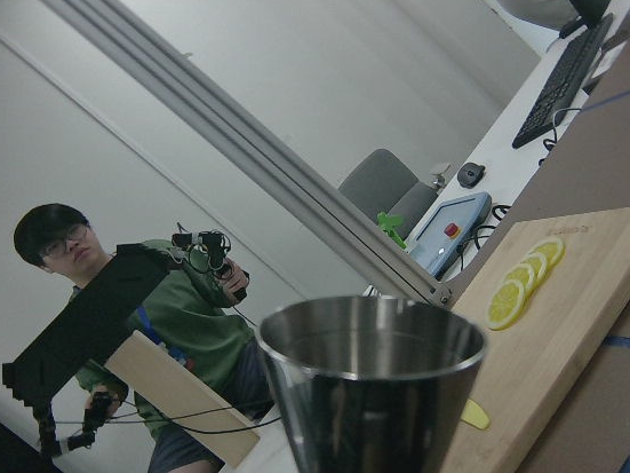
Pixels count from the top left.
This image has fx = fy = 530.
What is the depth value of pixel (249, 20), in feet? Just the number.
Answer:
8.9
What is the distance between the camera and pixel (448, 37), in feet? Just the number.
Answer:
8.3
I'm trying to figure out if pixel (148, 355) or pixel (42, 53) is closer to the camera. Which?
Answer:
pixel (148, 355)
